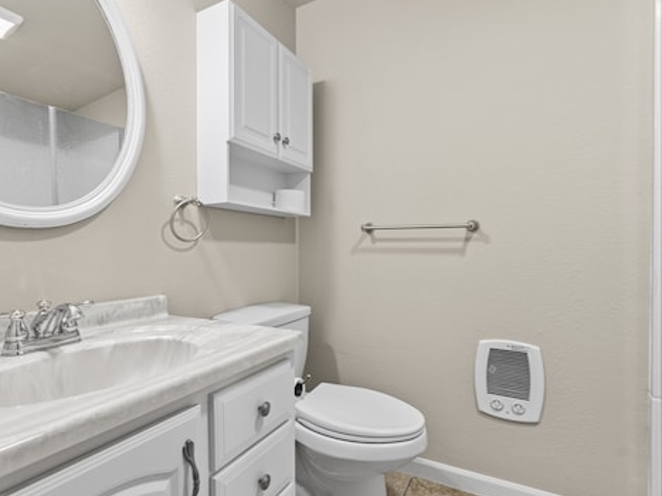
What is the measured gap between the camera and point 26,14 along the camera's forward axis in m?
0.94

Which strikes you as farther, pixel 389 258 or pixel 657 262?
pixel 389 258

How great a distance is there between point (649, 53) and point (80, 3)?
5.89 ft

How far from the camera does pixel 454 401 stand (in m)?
1.63

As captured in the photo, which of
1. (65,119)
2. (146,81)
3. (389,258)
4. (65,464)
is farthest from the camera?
(389,258)

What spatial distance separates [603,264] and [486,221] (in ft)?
1.37

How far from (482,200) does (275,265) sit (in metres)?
0.95

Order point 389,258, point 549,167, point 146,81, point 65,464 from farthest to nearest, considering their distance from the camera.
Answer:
point 389,258
point 549,167
point 146,81
point 65,464

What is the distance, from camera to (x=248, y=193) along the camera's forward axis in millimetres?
1604

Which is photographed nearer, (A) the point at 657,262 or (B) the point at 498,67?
(A) the point at 657,262

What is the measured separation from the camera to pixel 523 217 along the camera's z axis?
1530mm

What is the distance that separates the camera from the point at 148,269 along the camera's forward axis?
1.20 m

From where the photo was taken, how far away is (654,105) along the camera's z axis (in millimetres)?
1348

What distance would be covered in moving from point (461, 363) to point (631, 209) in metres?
0.83

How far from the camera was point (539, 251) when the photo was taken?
1.50 meters

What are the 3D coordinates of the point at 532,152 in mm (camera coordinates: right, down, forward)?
(770, -364, 1520)

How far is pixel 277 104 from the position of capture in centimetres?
157

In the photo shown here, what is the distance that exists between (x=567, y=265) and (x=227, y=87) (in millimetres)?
1390

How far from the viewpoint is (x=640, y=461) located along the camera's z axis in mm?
1360

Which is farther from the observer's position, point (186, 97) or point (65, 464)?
point (186, 97)

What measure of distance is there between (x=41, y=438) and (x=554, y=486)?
1720 mm

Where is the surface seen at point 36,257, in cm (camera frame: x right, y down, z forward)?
(-73, 2, 93)

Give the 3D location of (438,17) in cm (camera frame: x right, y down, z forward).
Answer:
(46, -98, 169)
